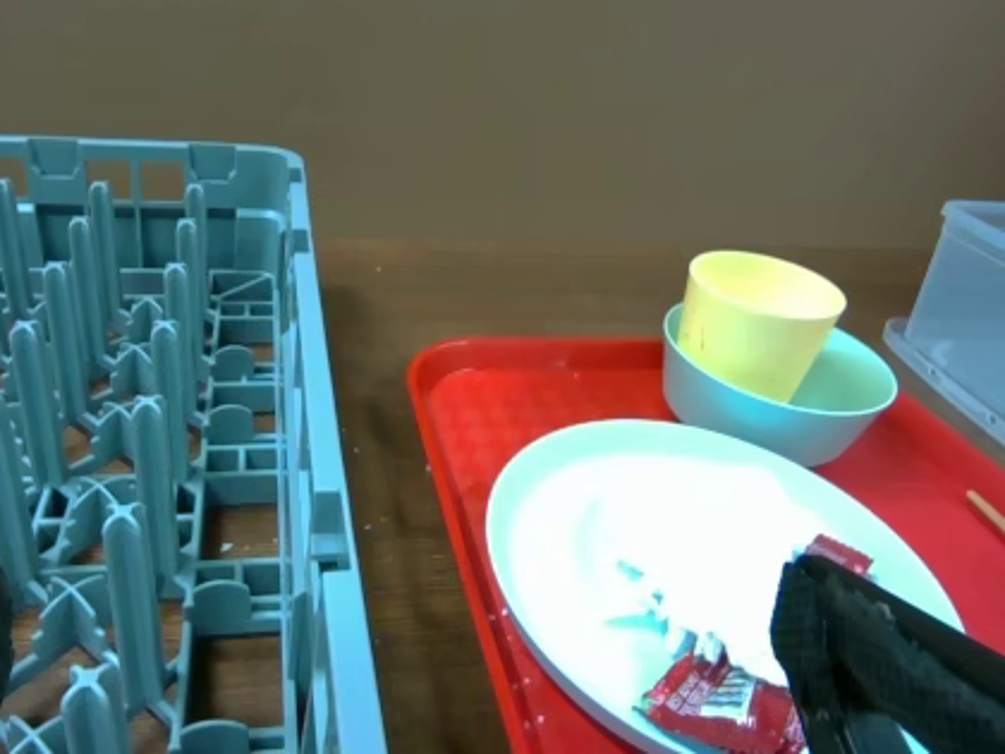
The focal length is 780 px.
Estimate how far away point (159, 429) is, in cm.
27.1
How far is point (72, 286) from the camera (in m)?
0.380
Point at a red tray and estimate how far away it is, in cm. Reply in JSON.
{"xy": [501, 391], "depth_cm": 45.0}
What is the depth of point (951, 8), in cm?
60.5
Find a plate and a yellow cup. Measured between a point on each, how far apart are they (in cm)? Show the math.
Plate: at (623, 482), depth ~ 37.7 cm
Yellow cup: at (762, 302), depth ~ 40.7 cm
Difference across the image ~ 12.0 cm
Depth difference = 40.7 - 37.7 = 3.0 cm
Straight-line distance = sqrt(difference across the image**2 + depth difference**2) = sqrt(12.0**2 + 3.0**2) = 12.4 cm
